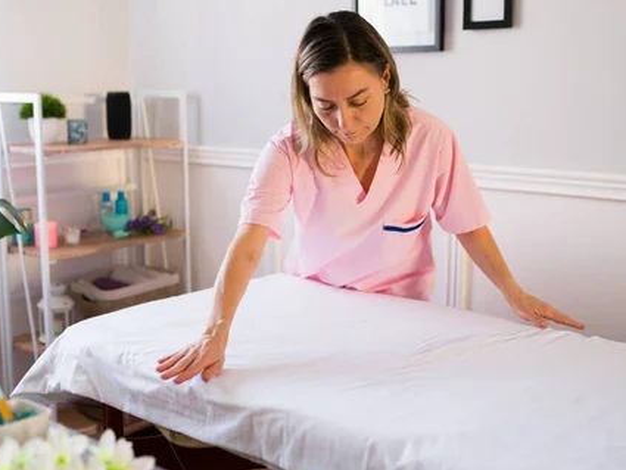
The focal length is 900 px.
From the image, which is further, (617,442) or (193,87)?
(193,87)

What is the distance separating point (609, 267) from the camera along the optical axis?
7.72 feet

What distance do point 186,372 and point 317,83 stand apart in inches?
24.8

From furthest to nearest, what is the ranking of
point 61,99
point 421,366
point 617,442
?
point 61,99, point 421,366, point 617,442

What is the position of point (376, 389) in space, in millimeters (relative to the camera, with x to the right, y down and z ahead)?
(103, 253, 1475)

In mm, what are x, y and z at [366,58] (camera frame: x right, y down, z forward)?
(106, -355, 1811)

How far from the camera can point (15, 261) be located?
305 centimetres

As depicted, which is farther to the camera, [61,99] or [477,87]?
[61,99]

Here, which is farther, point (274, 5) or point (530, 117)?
point (274, 5)

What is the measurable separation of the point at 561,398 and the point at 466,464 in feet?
0.98

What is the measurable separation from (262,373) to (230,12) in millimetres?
1796

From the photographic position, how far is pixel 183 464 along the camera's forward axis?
1932 mm

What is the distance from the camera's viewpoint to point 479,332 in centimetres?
179

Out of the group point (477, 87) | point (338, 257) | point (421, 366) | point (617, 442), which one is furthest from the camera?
point (477, 87)

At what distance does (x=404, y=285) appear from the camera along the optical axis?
6.89 feet

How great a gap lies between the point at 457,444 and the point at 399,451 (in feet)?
0.26

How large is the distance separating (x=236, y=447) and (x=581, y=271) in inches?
50.1

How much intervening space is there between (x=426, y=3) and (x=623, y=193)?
77cm

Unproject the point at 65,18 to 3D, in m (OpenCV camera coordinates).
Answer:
(-0.86, -0.75, 3.10)

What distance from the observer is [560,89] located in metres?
2.36

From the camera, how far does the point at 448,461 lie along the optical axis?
1.23 metres

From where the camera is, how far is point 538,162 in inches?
96.1
